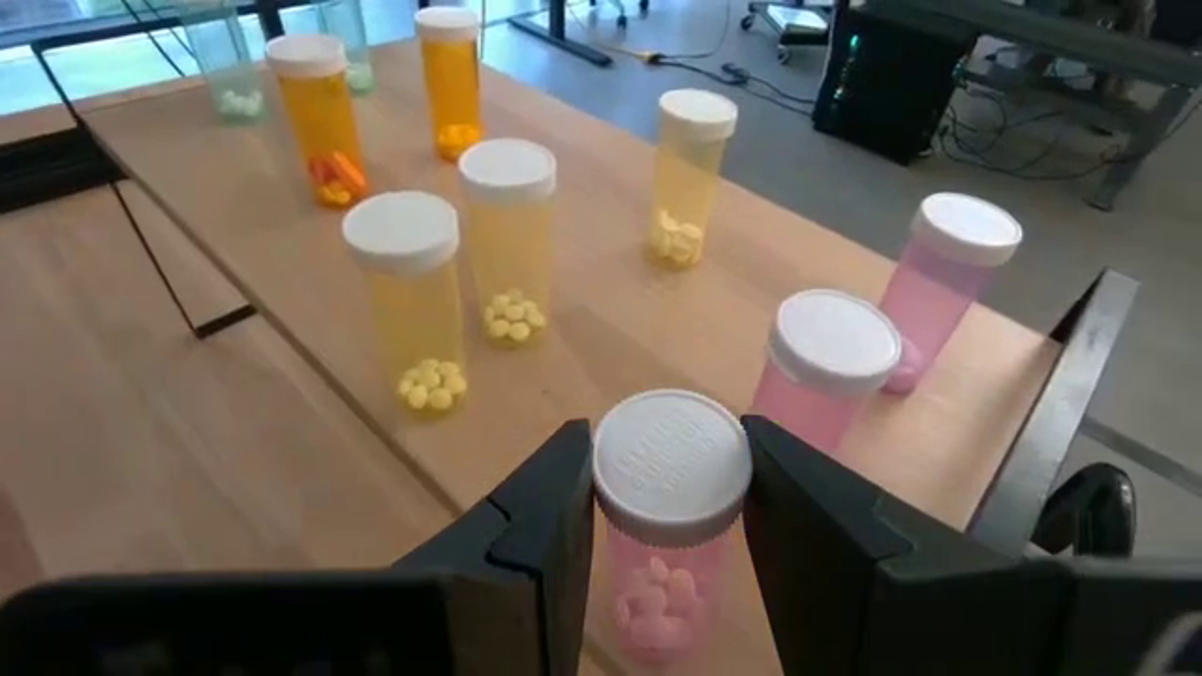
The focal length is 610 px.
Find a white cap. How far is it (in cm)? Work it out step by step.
Location: (669, 442)
Endpoints: (671, 391), (671, 545)
Span in pixels = 545 - 391 = 154 px
Real span ~ 2.6 cm
Depth = focal length * real span / span in pixels = 610 * 2.6 / 154 = 10.3 cm
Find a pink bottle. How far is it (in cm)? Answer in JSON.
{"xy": [966, 235], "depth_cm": 15.9}
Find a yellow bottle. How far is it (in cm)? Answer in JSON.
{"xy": [402, 224], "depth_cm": 14.5}
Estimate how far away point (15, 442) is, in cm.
32.7
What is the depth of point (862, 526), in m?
0.066
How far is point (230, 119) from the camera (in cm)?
29.5
